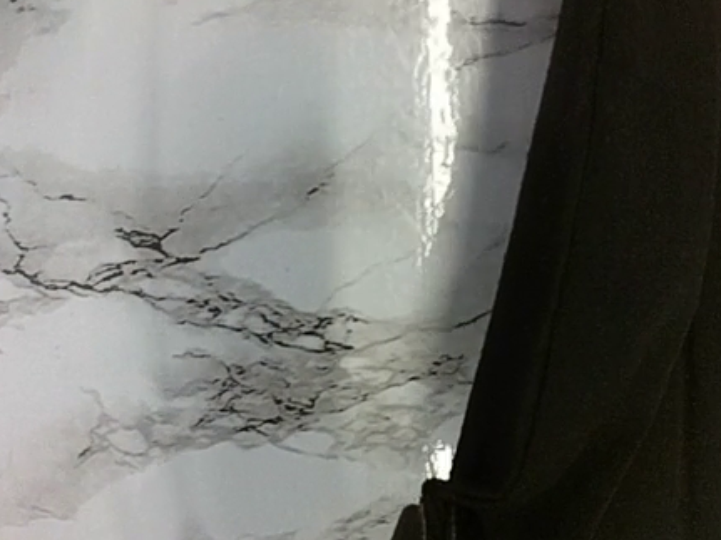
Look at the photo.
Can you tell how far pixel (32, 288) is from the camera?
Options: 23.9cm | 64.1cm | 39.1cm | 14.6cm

14.6cm

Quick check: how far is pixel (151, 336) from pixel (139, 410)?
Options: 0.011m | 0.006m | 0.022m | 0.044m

0.022m

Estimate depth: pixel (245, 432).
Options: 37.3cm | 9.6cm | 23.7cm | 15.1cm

15.1cm

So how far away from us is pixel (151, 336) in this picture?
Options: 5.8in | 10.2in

5.8in

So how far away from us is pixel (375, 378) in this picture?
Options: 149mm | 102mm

149mm

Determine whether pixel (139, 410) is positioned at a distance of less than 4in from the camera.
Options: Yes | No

No

